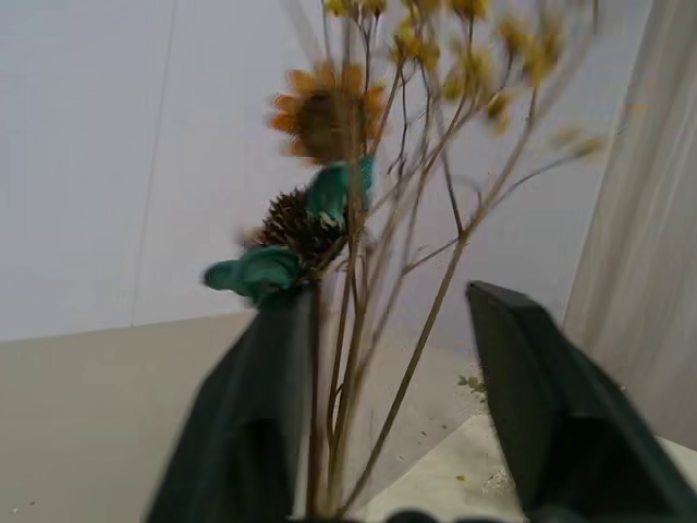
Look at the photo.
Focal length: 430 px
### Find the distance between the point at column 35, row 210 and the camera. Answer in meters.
0.418 m

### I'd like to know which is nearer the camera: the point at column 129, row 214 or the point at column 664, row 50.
The point at column 129, row 214

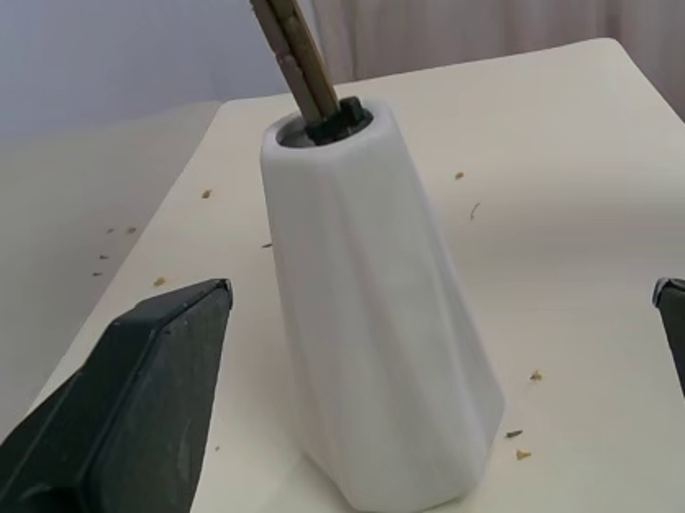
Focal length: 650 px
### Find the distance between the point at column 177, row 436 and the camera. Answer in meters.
0.081 m

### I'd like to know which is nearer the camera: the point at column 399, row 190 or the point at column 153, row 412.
The point at column 153, row 412

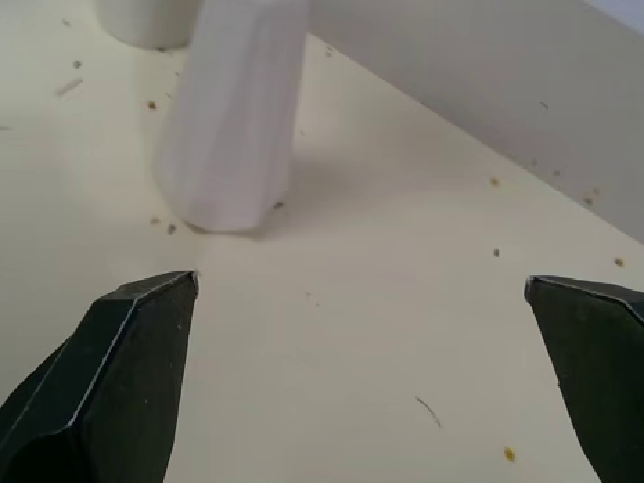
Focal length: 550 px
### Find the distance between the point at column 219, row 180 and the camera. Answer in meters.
0.297 m

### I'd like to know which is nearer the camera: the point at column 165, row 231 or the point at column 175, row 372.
The point at column 175, row 372

